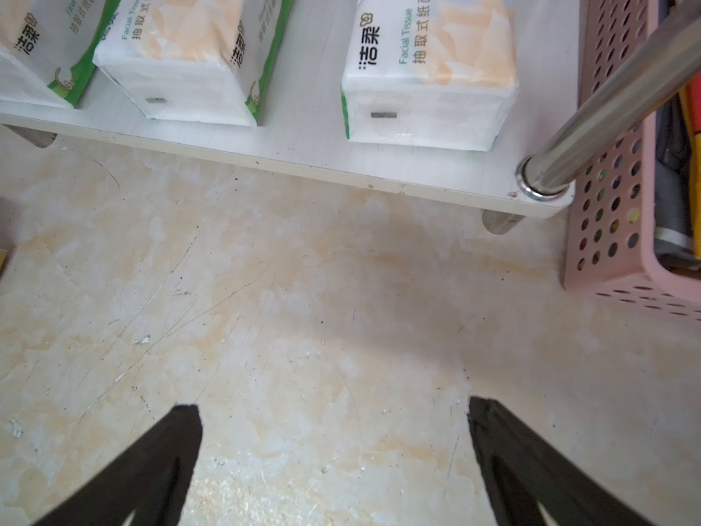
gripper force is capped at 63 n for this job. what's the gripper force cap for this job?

it's capped at 63 n.

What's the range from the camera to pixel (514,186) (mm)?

About 192 mm.

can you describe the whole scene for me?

the camera looks down at a pale, scuffed floor with two dark gripper fingers at the bottom and nothing between them. a low white shelf across the top holds some wrapped tissue packs. on the right there's a metal pole and a basket with a few things inside.

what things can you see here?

there are packs of facial tissue on a white shelf, a metal pole, a plastic basket with stuff in it, and two dark gripper fingers over the floor.

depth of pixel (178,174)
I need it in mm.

About 281 mm.

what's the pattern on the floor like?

marbled cream and tan, with scratches

